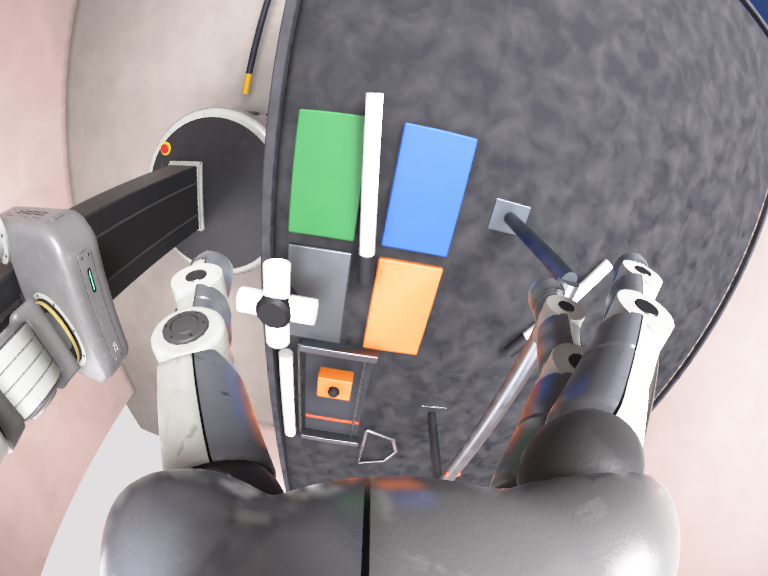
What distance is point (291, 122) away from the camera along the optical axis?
0.376 metres

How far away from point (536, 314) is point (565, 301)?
1.7cm

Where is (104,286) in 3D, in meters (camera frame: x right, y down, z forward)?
(-0.417, -0.002, 0.342)

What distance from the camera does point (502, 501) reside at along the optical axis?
0.031 meters

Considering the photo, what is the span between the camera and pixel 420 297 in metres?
0.502

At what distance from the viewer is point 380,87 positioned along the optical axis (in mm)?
352

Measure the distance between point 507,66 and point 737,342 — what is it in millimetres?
1814

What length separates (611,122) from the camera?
1.139 feet

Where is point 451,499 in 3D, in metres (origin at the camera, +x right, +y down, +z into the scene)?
(0.008, 0.024, 0.030)

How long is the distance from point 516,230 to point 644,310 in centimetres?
34.2

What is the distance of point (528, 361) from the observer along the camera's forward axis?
318 mm

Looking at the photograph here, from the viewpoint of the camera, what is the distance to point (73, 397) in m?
1.232

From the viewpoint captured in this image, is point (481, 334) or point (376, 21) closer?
point (376, 21)

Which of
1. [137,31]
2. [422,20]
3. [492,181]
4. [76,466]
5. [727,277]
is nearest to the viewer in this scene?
[422,20]

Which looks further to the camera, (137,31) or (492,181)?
(137,31)

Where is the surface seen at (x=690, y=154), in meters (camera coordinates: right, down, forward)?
(0.561, -0.244, 0.346)

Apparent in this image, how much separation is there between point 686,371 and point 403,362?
6.034 ft

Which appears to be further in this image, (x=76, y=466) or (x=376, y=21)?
(x=76, y=466)

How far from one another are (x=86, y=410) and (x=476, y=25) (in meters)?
2.645

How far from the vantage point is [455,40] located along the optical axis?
313 millimetres

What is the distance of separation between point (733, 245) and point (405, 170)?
2.703 ft

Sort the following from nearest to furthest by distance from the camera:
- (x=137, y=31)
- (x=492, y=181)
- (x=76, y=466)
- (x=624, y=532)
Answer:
1. (x=624, y=532)
2. (x=492, y=181)
3. (x=137, y=31)
4. (x=76, y=466)

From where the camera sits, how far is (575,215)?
43.0 cm
